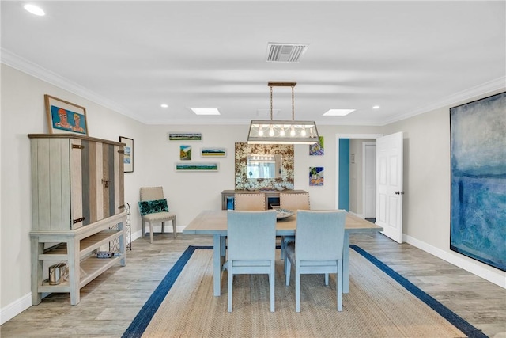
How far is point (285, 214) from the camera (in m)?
3.098
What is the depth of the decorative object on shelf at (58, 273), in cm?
261.3
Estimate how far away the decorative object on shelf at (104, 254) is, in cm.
333.8
